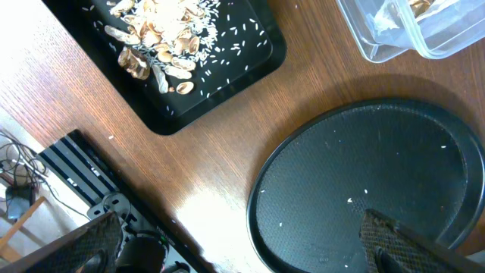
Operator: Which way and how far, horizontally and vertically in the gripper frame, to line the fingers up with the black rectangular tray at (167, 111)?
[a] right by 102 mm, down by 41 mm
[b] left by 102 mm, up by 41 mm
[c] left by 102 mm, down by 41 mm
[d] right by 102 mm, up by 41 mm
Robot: [c]
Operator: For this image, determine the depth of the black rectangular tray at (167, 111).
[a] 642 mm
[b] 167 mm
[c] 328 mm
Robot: [c]
